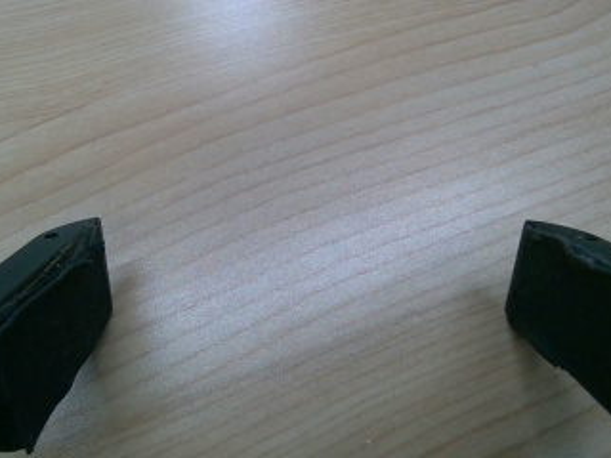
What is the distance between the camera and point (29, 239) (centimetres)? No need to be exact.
Maybe 10 cm.
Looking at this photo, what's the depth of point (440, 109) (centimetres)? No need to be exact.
12 cm.
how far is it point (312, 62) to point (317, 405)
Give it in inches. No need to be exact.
Best guess: 4 in.
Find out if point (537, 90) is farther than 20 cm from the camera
no
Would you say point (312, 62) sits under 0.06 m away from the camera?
no
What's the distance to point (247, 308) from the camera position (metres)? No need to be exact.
Roughly 0.10 m from the viewpoint.
